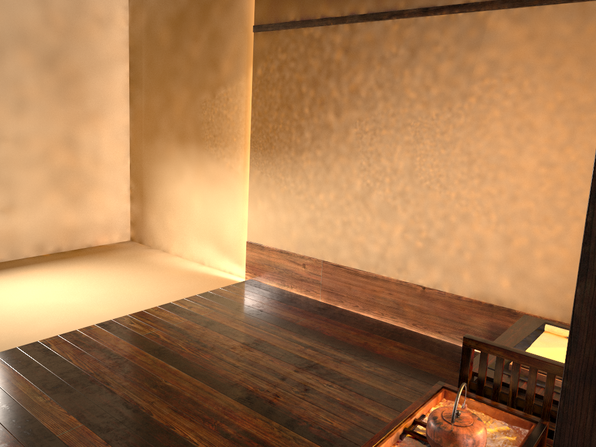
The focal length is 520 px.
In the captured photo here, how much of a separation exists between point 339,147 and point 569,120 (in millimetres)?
1477

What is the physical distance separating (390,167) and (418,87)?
0.54m

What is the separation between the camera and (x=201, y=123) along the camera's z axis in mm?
4642

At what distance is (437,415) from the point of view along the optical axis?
1744mm

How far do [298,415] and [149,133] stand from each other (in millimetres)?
3554

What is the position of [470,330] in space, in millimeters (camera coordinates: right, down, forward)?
(1060, 751, 3168)

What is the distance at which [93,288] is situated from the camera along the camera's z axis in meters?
4.04

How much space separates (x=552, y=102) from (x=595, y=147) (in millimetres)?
324

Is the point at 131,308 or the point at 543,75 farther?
the point at 131,308

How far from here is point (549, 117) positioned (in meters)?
2.78

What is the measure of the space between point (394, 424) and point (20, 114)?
13.6 ft

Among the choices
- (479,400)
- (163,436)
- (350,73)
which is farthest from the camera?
(350,73)

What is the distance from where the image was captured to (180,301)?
3740 mm

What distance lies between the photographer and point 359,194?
3.59m

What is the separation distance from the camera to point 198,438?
217 centimetres

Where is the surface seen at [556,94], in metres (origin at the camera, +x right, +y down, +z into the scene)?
(1.38, -0.61, 2.74)

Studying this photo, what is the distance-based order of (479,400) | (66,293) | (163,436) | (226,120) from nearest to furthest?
(479,400), (163,436), (66,293), (226,120)

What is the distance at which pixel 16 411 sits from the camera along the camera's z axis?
230 cm

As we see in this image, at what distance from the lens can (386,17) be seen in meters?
3.31

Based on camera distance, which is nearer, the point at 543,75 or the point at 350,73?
the point at 543,75

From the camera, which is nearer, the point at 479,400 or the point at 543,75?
the point at 479,400

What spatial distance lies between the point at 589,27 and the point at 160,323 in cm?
298

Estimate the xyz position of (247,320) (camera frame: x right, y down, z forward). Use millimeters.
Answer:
(-340, 751, 3448)
